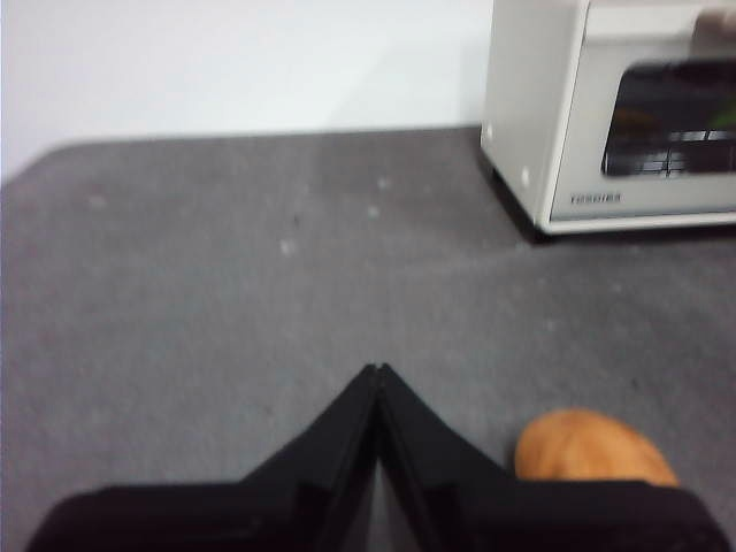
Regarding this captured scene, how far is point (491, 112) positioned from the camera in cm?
54.7

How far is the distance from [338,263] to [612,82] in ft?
0.803

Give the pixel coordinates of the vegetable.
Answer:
(591, 446)

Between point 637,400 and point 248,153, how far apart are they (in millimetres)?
537

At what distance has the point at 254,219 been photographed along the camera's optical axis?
51.5cm

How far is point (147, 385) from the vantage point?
327 millimetres

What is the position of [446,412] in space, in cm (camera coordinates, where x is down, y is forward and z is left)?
(7.9, 30.4, -4.1)

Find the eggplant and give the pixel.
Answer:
(722, 115)

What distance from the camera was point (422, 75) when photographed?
2.389ft

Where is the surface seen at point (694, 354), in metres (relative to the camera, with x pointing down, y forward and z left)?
(0.051, 0.342, -0.207)

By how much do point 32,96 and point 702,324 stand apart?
0.799 metres

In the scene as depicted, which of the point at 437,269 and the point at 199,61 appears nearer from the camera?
the point at 437,269

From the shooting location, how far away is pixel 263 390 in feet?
1.057

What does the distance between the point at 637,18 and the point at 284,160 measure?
0.422 m

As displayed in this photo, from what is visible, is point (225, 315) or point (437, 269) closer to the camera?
point (225, 315)

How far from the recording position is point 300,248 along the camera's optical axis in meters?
0.464

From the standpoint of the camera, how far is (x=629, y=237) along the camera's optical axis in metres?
0.470

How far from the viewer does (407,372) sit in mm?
333

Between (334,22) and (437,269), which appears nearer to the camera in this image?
(437,269)

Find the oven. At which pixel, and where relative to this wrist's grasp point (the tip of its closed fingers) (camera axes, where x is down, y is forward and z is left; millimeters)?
[541, 138], offset (-139, 290, -128)
